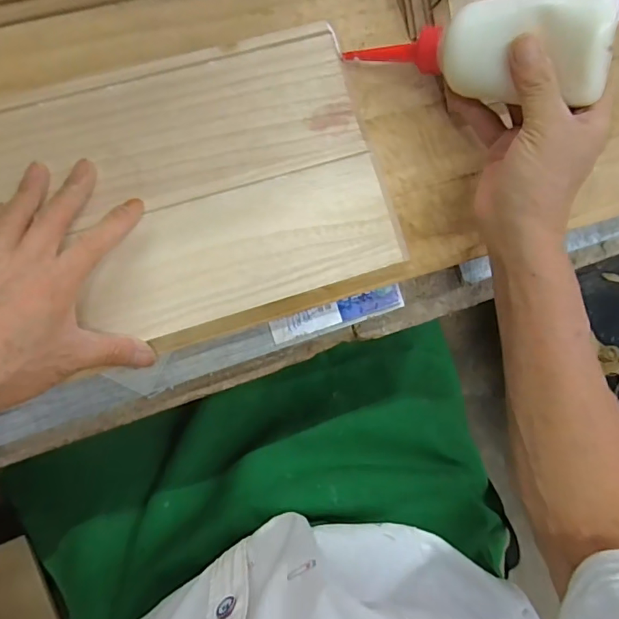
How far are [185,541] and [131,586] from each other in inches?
2.14

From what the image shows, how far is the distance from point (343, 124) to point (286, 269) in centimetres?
11.6

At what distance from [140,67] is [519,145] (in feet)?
0.87

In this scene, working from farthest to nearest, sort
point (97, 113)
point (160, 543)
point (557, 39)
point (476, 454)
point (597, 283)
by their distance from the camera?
1. point (597, 283)
2. point (476, 454)
3. point (160, 543)
4. point (97, 113)
5. point (557, 39)

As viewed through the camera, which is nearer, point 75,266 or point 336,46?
point 75,266

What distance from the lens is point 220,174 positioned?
1.125ft

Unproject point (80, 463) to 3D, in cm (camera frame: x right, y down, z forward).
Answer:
(-20.5, 13.8, 44.5)

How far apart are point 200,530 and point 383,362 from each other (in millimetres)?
207

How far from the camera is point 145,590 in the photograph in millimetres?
383

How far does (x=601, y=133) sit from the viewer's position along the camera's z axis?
27.7 centimetres

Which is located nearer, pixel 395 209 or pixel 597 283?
pixel 395 209

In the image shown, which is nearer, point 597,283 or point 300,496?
point 300,496

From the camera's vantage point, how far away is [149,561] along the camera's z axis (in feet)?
1.28

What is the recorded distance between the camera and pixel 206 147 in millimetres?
342

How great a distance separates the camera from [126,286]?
33.4cm

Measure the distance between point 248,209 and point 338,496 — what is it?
0.786 feet

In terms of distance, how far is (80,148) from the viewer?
13.27 inches

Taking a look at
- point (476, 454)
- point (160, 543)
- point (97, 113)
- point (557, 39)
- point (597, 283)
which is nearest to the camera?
point (557, 39)

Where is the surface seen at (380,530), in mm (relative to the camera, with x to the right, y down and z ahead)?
(50, 154, 338)

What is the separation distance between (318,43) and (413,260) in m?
0.18

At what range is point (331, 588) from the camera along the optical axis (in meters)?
0.23

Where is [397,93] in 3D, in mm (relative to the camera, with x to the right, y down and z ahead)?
(68, -168, 363)

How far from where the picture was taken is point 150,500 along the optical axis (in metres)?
0.42
